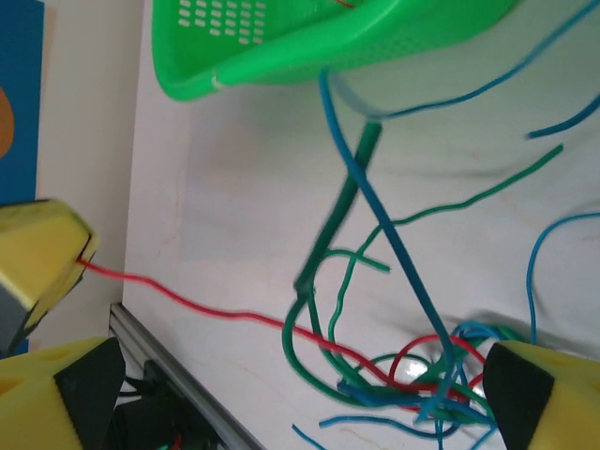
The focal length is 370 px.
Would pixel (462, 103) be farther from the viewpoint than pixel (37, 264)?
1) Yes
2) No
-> 1
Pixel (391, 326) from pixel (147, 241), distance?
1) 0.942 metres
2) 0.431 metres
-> 2
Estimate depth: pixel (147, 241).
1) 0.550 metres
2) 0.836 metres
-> 1
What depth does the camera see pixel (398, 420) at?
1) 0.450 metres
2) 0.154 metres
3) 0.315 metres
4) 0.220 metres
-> 4
